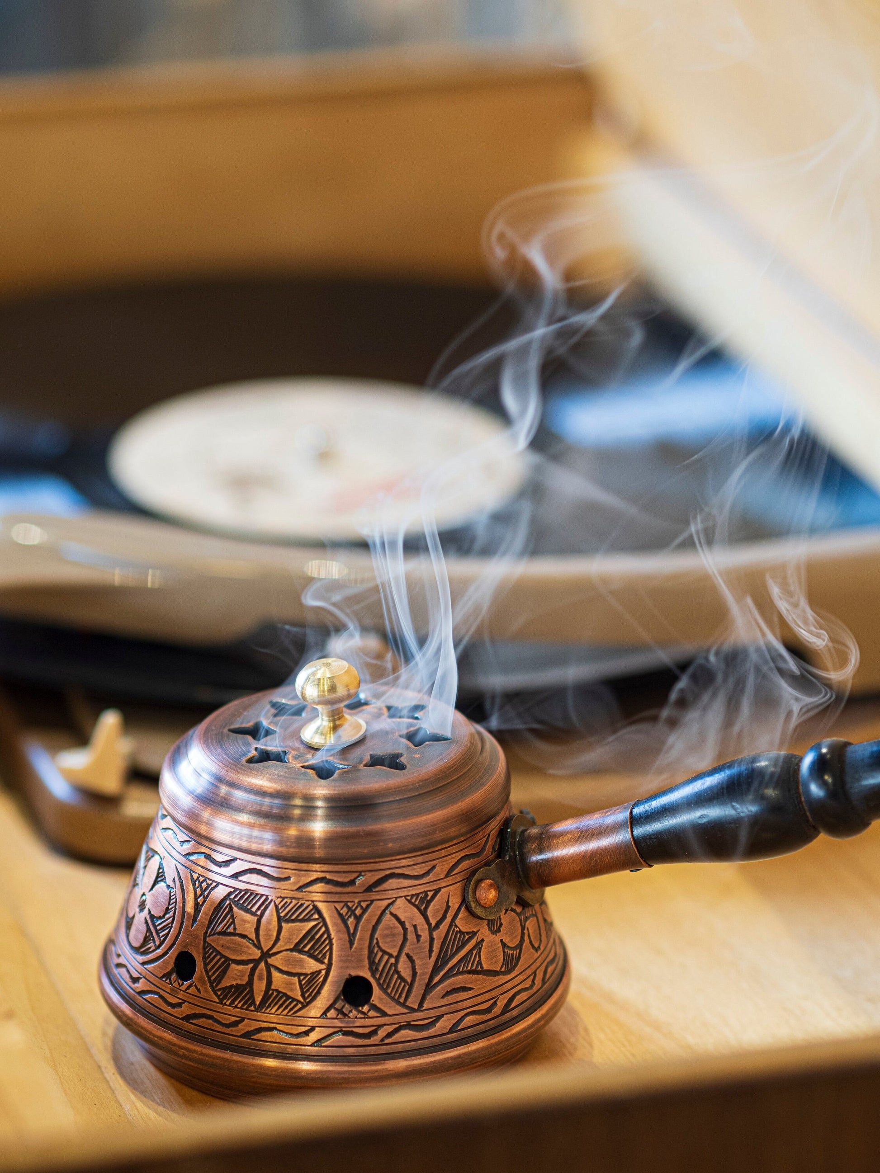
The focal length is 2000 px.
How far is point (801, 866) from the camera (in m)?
0.474
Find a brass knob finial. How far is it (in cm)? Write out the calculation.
Pixel: (330, 703)
Endpoints: (326, 657), (334, 747)
Apparent size = sqrt((334 - 326)**2 + (747 - 657)**2) = 90 px
Actual size ~ 1.7 cm
Distance = focal length * actual size / apparent size = 2000 * 1.7 / 90 = 37.8 cm
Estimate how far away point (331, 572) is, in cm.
48.2
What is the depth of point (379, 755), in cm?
37.3
